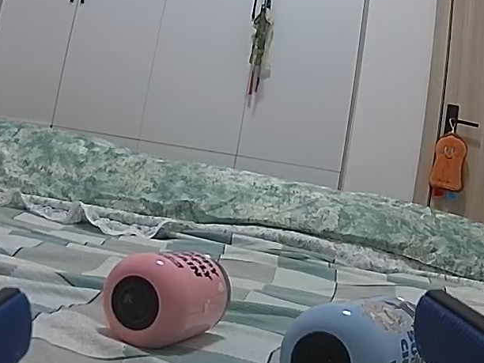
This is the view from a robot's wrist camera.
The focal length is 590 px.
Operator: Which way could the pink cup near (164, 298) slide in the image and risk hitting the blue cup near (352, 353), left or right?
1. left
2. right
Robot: 2
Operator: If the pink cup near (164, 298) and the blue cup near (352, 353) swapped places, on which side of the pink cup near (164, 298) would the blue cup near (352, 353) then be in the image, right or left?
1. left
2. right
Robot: 1
